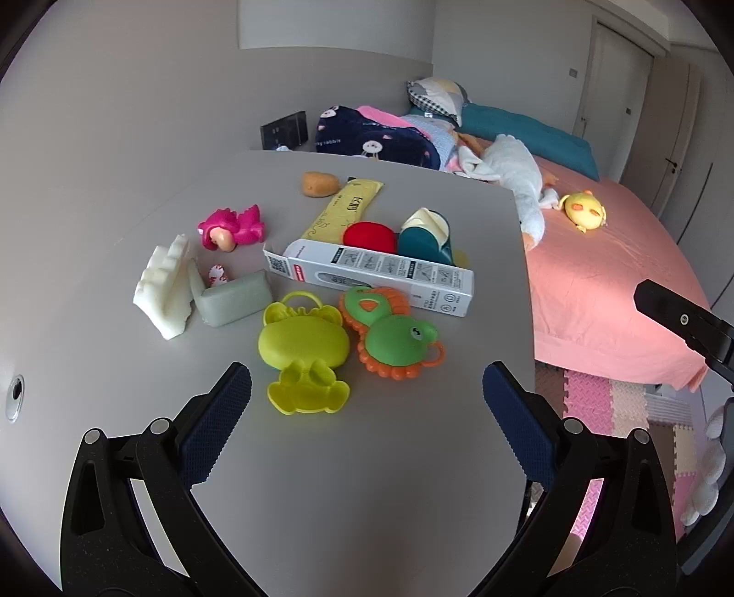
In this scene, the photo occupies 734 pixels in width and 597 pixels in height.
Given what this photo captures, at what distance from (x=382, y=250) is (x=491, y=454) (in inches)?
6.74

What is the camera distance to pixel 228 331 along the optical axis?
0.193 metres

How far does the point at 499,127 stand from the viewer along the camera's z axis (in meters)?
1.471

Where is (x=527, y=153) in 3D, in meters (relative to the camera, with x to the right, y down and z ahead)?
(0.688, -0.604, 0.985)

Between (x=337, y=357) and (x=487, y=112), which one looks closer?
(x=337, y=357)

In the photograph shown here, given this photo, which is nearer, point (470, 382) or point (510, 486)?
point (510, 486)

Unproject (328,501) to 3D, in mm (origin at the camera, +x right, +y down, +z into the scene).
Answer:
(-22, 111, 121)

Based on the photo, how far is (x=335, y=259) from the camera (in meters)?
0.211

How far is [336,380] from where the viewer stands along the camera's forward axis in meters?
0.159

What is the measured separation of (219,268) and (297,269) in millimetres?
70

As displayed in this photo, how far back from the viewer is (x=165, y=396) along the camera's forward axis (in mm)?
150

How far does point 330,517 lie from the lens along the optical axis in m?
0.114

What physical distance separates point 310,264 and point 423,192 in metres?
0.211

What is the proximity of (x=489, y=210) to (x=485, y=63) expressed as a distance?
9.097 ft

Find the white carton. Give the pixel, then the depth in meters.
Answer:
(372, 275), 0.201 meters

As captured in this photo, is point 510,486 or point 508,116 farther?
point 508,116

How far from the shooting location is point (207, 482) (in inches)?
4.63

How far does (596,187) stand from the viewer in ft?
4.147
